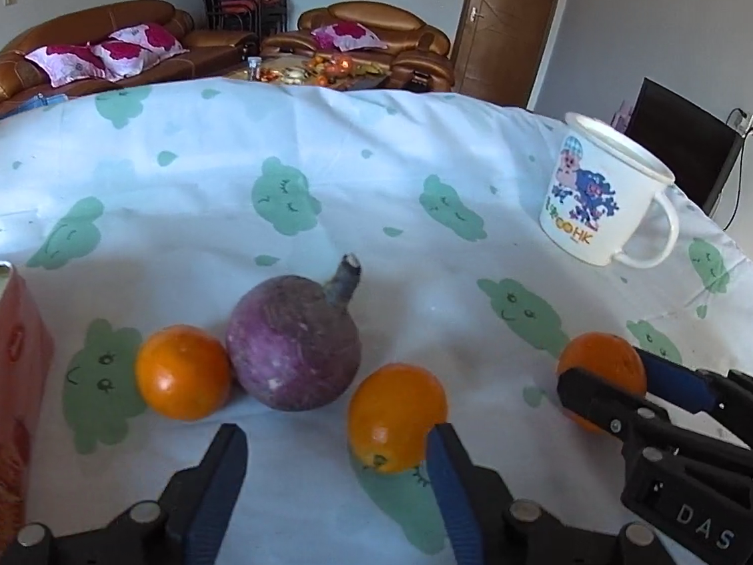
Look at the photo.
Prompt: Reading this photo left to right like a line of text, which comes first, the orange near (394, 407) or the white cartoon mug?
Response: The orange.

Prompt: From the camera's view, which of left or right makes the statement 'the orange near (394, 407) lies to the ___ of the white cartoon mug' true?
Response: Left.

